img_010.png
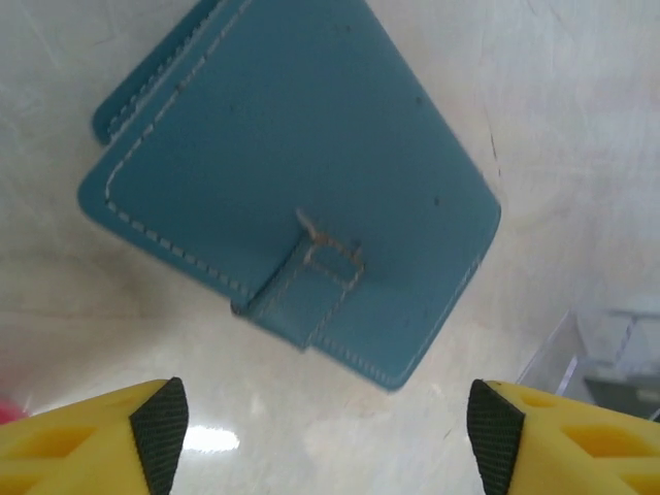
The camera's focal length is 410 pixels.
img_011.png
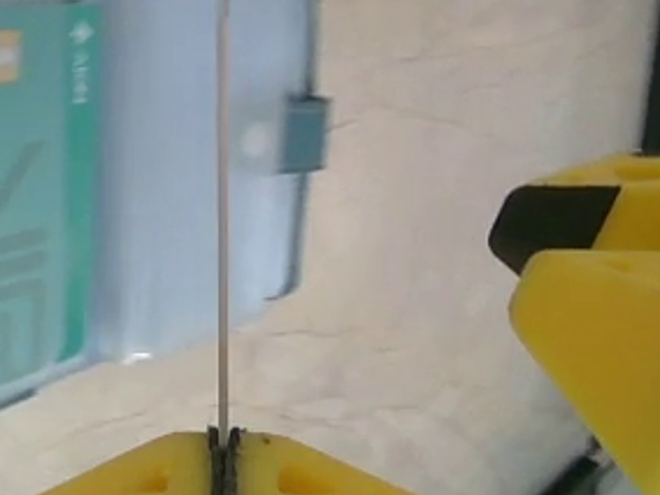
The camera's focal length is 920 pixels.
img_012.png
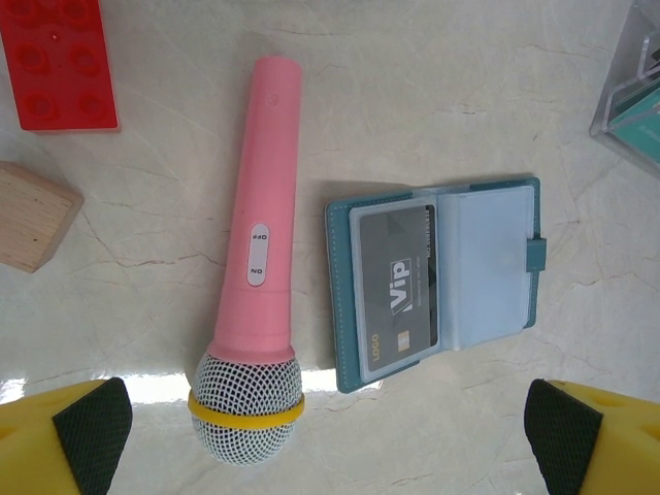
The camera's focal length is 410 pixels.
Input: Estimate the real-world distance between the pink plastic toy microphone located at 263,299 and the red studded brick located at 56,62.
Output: 0.116 meters
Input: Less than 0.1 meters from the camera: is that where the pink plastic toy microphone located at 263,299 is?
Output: no
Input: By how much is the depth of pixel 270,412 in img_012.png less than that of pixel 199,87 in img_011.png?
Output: 0.064 meters
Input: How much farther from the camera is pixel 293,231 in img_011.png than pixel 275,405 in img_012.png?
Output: 0.111 meters
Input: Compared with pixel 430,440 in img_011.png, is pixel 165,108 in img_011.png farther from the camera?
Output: no
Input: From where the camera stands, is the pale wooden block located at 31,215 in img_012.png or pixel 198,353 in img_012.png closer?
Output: the pale wooden block located at 31,215 in img_012.png
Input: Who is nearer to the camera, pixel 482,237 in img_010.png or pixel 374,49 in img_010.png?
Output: pixel 374,49 in img_010.png
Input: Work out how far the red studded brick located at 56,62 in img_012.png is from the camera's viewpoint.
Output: 0.143 meters
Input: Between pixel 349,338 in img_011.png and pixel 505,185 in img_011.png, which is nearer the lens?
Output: pixel 349,338 in img_011.png
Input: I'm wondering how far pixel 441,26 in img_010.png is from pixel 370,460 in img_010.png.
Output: 0.163 meters
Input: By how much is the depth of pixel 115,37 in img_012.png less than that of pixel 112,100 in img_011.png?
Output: 0.041 meters
